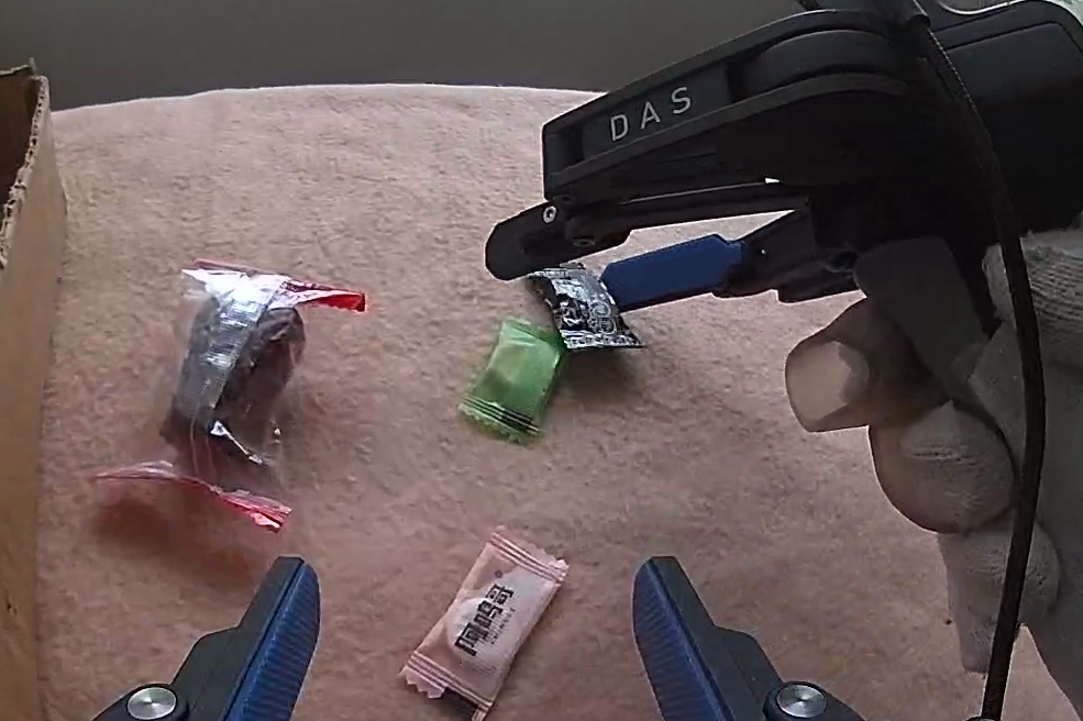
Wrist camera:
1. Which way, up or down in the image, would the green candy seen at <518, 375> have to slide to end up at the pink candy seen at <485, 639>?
down
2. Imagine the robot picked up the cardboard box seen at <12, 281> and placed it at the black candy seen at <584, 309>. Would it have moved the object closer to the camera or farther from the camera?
farther
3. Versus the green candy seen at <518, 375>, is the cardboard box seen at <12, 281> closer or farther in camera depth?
closer
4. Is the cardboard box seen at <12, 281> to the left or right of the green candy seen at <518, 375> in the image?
left
